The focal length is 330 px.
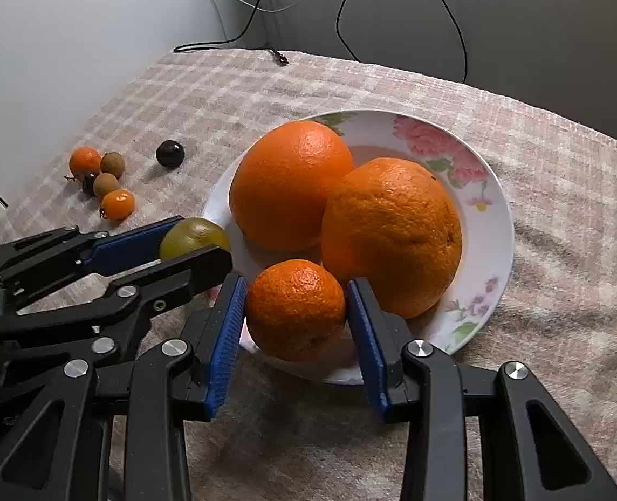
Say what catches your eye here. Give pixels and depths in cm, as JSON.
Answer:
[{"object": "small orange", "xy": [296, 309], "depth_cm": 11.0}]

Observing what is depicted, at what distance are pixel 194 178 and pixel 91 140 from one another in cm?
20.0

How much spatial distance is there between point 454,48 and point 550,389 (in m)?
0.535

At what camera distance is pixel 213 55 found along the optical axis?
1.236 feet

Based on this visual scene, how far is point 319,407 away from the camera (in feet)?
0.510

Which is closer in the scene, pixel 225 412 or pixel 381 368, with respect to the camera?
pixel 381 368

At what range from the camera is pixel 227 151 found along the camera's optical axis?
0.268 meters

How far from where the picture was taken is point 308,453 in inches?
5.66

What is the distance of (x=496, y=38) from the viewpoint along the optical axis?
0.392 metres

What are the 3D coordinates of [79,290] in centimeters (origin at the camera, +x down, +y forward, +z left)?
(3.8, 21.5, 17.7)

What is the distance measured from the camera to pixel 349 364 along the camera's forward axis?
14.0cm

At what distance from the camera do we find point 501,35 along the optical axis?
382mm

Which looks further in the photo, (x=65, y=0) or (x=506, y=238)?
(x=65, y=0)

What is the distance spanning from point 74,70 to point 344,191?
44.6 centimetres

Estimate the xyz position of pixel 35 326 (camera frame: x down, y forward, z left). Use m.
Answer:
(0.030, 0.082, 0.090)

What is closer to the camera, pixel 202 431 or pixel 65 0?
pixel 202 431

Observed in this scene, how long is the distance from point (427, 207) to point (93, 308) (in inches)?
5.07

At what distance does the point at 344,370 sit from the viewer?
0.452ft
